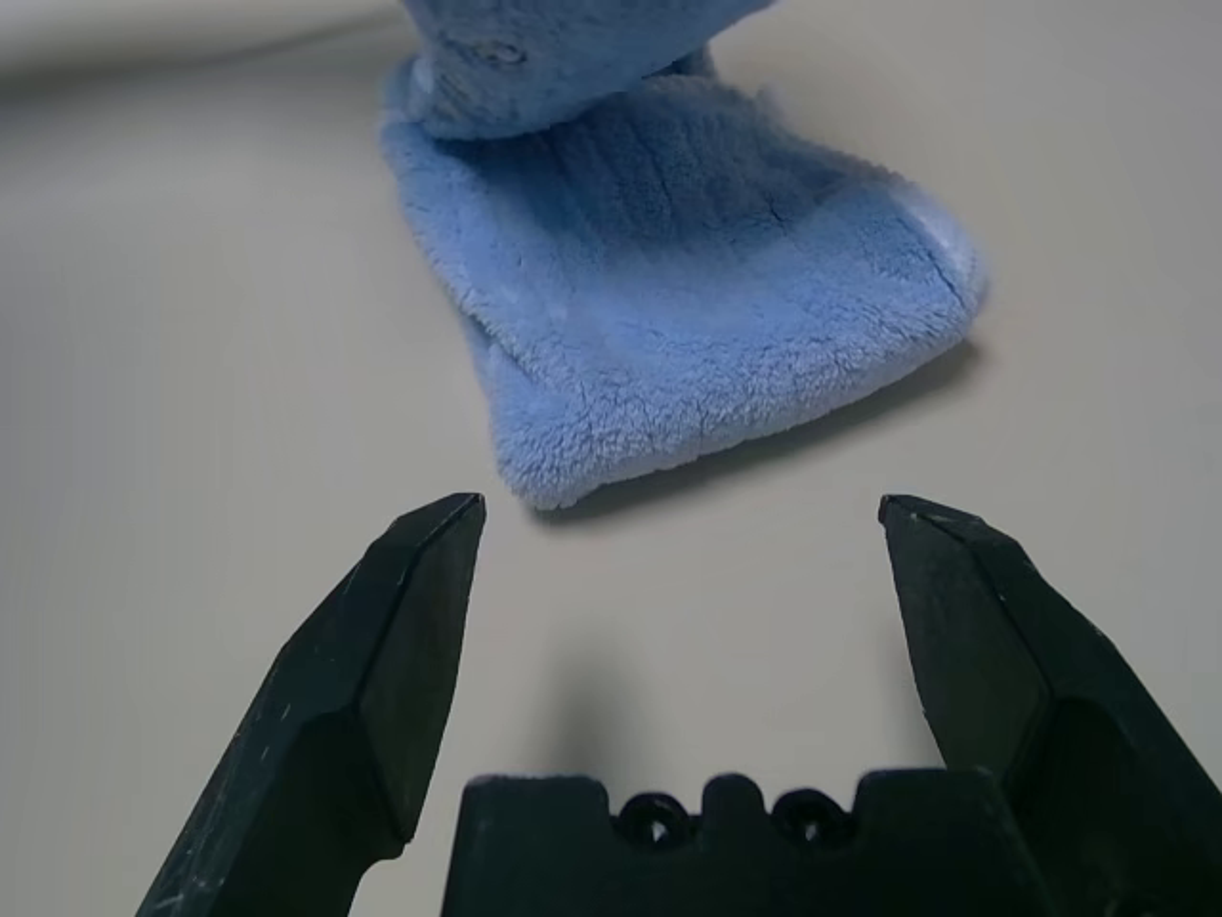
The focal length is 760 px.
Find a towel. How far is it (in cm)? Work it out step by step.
Location: (680, 277)
Opposite edges: (454, 297), (848, 157)
Span in the image = sqrt((848 - 454)**2 + (297 - 157)**2) = 418 px
Real span ~ 12.3 cm
Distance from the camera = focal length * real span / span in the image = 760 * 12.3 / 418 = 22.4 cm
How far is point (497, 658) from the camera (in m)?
0.167
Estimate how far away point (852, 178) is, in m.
0.216
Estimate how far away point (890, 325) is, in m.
0.190
